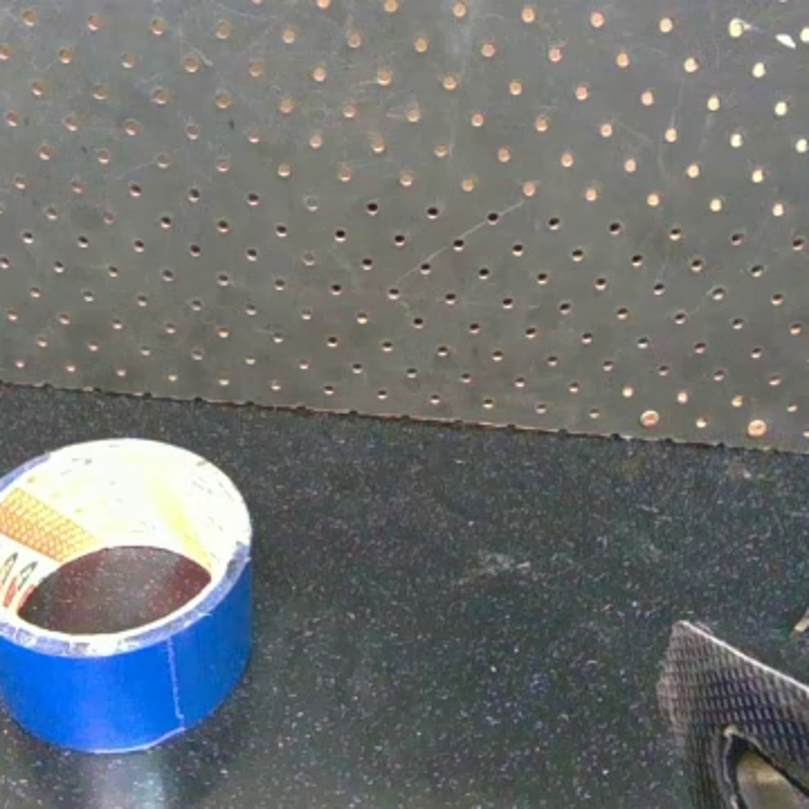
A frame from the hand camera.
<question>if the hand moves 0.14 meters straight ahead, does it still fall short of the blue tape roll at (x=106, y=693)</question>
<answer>no</answer>
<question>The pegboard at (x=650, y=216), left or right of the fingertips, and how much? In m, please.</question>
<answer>right 0.120 meters</answer>
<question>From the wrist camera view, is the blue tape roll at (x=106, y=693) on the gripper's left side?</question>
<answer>yes</answer>
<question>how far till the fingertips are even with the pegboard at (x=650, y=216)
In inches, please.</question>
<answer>approx. 9.4 inches</answer>
